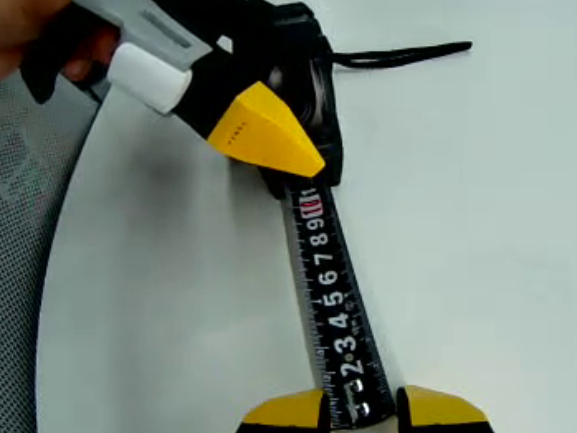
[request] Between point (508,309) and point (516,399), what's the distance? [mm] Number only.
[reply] 39
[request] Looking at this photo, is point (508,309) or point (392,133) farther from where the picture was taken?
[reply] point (392,133)
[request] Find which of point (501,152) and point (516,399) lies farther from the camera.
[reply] point (501,152)
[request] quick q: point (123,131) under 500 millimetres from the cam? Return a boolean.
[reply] True
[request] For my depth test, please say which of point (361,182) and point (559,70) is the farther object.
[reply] point (559,70)
